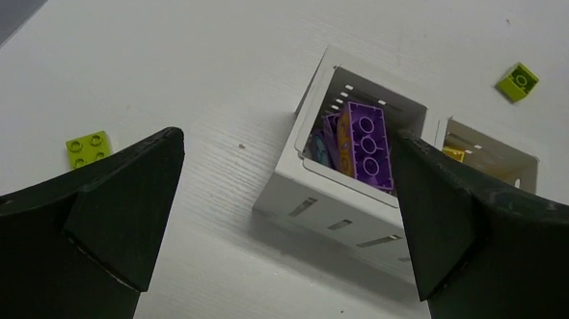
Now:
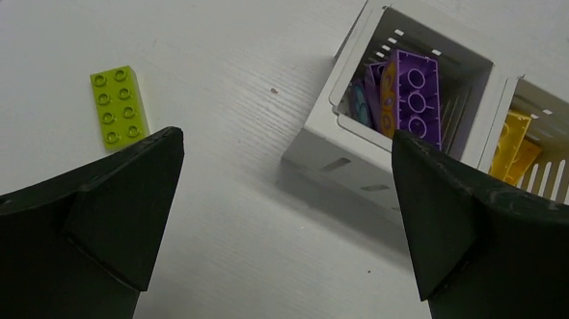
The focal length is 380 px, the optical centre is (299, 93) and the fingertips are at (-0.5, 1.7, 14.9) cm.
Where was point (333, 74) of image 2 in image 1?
[296, 124]
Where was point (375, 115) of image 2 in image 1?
[334, 159]
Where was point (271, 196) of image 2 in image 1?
[245, 245]
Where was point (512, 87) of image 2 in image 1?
[444, 126]
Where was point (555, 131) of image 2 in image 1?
[485, 162]
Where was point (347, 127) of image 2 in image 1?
[312, 169]
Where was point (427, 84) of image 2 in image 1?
[376, 129]
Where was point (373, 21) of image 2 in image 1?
[327, 78]
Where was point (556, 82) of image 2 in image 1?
[478, 120]
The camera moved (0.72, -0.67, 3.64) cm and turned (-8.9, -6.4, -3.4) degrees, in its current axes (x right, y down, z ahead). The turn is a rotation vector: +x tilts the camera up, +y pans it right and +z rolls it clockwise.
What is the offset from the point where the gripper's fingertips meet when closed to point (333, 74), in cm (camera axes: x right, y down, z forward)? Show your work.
In image 1: (296, 124)
Lens distortion: small
Corrected for the turn = (296, 124) rotated by (8.9, 6.4, 3.4) degrees = (339, 66)
Disparity in y = 66 − 74 = -8 px, too small to triangulate
Estimated depth ≈ 21.1 cm
Right of the camera = (x − centre x) × depth / focal length = (333 − 299) × 21.1 / 380 = 1.9 cm
Down from the camera = (y − centre y) × depth / focal length = (74 − 93) × 21.1 / 380 = -1.1 cm
From the fingertips = (right, down, depth) − fingertips = (1.9, -1.1, 21.1) − (-0.5, 1.7, 14.9) = (2.4, -2.8, 6.2) cm
Between the fingers? no
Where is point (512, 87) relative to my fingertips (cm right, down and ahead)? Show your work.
In image 1: (444, 126)
Lens distortion: small, but the parallax is too slight for a reliable depth
Estimated depth ≈ 22.3 cm
Right of the camera = (x − centre x) × depth / focal length = (512 − 299) × 22.3 / 380 = 12.5 cm
Down from the camera = (y − centre y) × depth / focal length = (87 − 93) × 22.3 / 380 = -0.4 cm
From the fingertips = (right, down, depth) − fingertips = (12.5, -0.4, 22.3) − (-0.5, 1.7, 14.9) = (13.0, -2.1, 7.4) cm
Between the fingers? no
